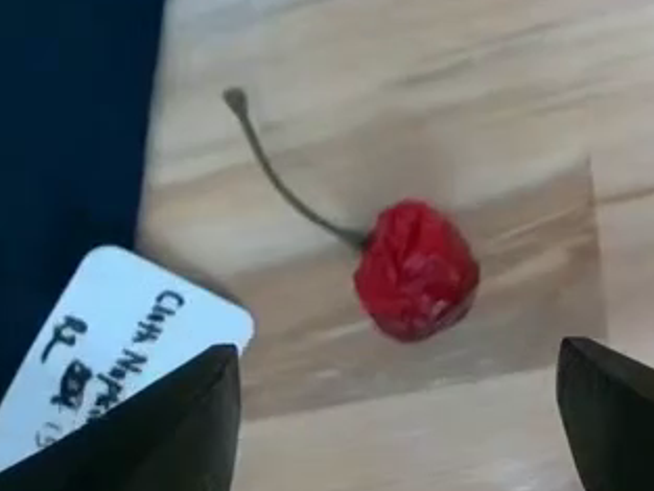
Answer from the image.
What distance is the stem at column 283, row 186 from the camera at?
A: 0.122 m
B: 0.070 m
A

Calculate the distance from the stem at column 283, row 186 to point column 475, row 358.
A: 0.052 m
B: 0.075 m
A

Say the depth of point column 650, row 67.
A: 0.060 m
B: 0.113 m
B

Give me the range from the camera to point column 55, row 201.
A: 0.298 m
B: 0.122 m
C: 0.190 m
B

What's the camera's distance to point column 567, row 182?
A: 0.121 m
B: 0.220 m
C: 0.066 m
A

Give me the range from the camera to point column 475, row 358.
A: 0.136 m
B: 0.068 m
A

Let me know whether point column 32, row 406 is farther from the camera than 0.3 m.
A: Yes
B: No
B

